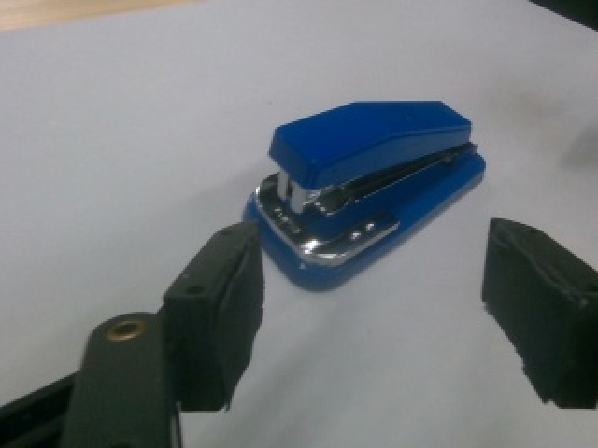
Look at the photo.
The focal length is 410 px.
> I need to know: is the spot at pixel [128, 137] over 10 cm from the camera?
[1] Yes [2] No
[1]
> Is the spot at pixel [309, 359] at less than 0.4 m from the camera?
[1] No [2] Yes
[2]
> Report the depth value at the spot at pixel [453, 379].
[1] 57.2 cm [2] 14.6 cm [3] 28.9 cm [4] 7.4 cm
[2]
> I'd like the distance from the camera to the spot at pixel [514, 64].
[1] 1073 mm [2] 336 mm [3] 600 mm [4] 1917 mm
[2]
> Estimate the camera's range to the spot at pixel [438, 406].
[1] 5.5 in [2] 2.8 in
[1]
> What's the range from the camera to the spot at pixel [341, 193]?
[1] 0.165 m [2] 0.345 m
[1]
